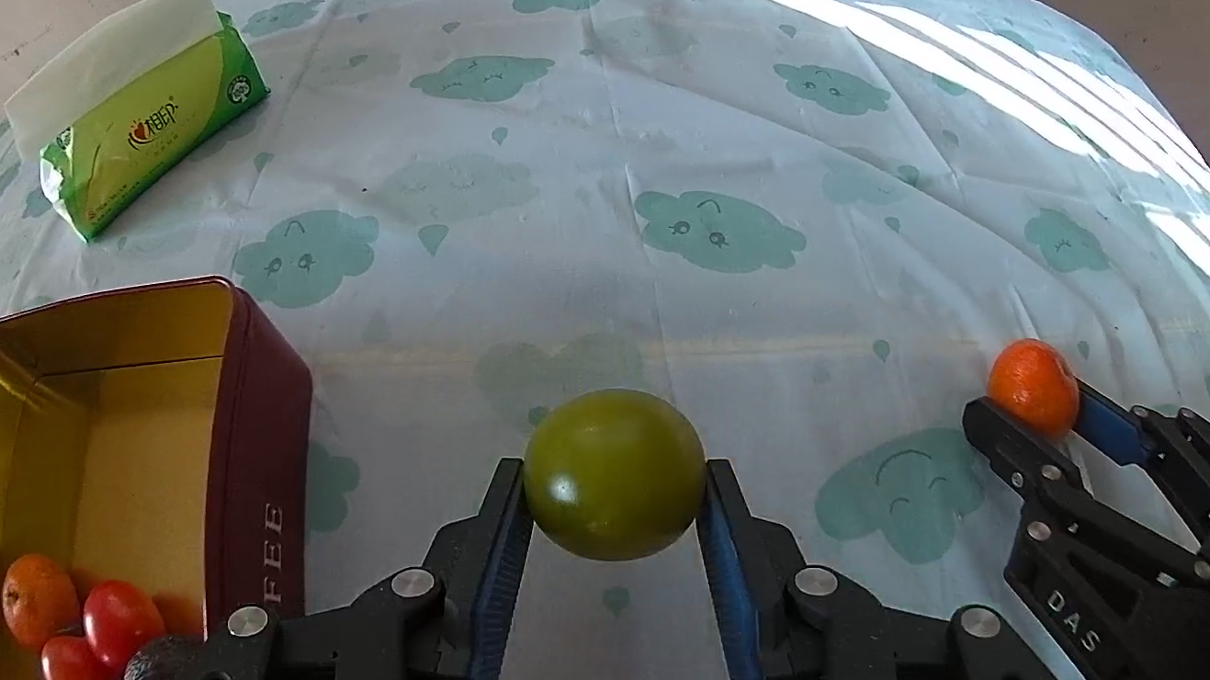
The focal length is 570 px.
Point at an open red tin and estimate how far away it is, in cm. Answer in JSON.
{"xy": [252, 403], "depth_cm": 13.0}
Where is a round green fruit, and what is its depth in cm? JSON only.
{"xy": [614, 475], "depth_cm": 9.7}
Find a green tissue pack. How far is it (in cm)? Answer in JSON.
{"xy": [145, 139], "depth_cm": 19.8}
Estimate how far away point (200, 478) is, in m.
0.152
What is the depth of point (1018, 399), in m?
0.157
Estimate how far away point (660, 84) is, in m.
0.260
